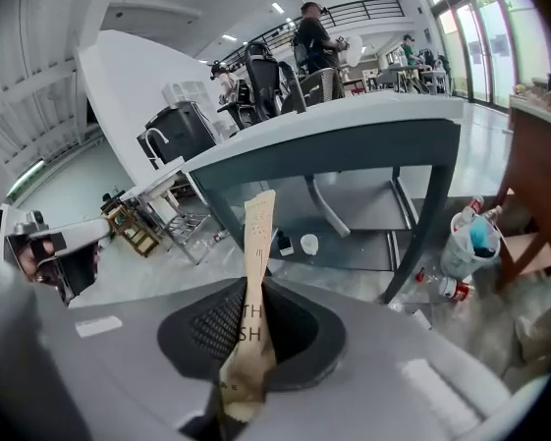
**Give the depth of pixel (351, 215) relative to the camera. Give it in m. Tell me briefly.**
Estimated at 0.505 meters.

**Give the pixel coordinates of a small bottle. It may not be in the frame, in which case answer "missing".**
(287, 245)

